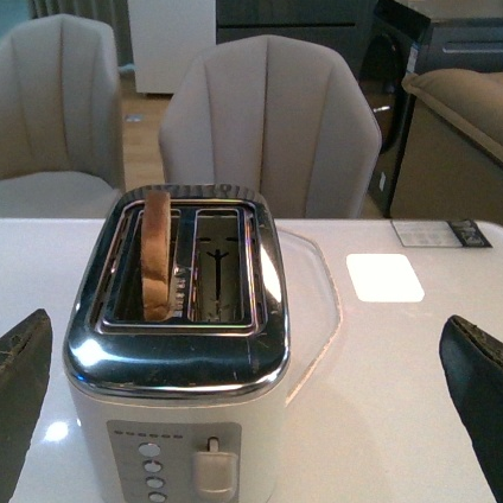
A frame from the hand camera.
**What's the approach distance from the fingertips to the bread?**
~21.8 cm

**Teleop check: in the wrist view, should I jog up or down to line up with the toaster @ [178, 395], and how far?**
down by 15.1 cm

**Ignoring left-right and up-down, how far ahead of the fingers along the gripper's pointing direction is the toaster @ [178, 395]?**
~10.9 cm

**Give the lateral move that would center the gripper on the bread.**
left by 4.6 cm

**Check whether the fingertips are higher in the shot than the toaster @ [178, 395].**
yes

